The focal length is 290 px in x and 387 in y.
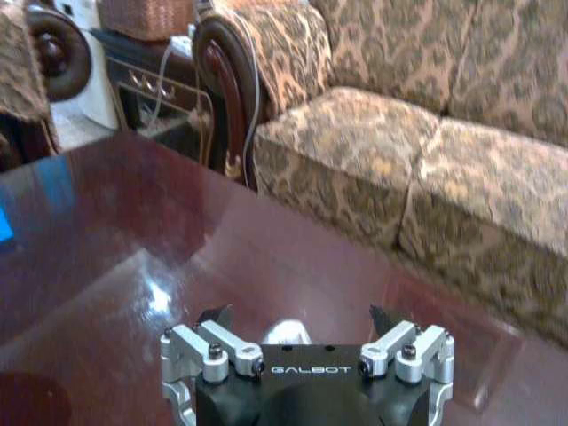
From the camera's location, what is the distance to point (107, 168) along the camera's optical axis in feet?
1.915

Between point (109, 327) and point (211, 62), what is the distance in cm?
91.0

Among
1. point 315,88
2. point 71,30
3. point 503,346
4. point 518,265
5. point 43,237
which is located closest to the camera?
point 503,346

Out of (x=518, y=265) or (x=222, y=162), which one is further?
(x=222, y=162)

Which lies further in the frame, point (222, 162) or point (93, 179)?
point (222, 162)

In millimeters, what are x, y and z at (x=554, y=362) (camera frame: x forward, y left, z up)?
(348, -327, -132)

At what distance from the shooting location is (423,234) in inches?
30.49

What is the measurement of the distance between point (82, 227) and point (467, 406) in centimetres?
55.2

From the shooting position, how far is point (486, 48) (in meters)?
1.078

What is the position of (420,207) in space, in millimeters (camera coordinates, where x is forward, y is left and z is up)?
(770, -361, 22)

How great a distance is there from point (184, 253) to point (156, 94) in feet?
4.119

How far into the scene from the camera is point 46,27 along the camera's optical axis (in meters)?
0.875

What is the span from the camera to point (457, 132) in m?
1.024

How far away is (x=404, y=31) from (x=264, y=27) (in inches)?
23.29

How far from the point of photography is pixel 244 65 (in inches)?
39.92

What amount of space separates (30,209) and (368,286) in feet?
1.804

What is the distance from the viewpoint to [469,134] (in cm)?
101.8

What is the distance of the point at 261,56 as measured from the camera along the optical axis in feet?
3.367

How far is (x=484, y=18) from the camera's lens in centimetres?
107.2

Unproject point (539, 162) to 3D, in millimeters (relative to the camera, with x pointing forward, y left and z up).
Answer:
(879, -783, 128)

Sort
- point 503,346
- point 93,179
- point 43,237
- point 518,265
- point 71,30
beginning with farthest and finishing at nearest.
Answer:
1. point 71,30
2. point 518,265
3. point 93,179
4. point 43,237
5. point 503,346

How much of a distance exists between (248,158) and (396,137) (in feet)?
1.759
